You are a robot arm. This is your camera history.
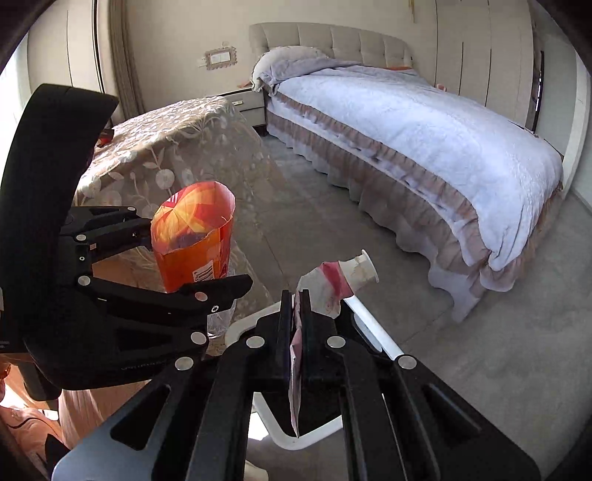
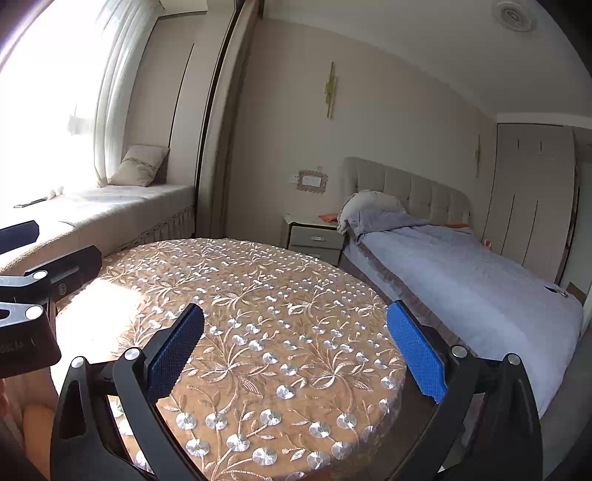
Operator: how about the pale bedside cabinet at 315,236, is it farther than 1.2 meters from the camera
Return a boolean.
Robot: true
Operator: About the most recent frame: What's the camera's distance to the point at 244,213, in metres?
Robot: 1.98 meters
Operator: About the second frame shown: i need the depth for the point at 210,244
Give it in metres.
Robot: 0.72 meters
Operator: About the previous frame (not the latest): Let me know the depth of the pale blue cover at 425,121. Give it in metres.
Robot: 0.46 meters
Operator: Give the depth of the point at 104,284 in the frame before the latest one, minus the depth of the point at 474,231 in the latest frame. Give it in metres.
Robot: -2.45 meters
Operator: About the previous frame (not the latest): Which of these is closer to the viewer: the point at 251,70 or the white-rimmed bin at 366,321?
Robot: the white-rimmed bin at 366,321
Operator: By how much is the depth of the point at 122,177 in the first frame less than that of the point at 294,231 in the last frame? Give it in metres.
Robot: 1.53 meters
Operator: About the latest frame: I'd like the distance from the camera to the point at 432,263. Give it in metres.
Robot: 1.01 meters
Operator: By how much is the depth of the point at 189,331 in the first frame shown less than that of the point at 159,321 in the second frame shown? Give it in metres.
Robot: 0.23 meters
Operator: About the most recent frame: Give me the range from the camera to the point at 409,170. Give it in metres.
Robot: 2.12 meters
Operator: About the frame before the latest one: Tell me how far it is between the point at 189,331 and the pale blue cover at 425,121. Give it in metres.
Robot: 0.65 meters
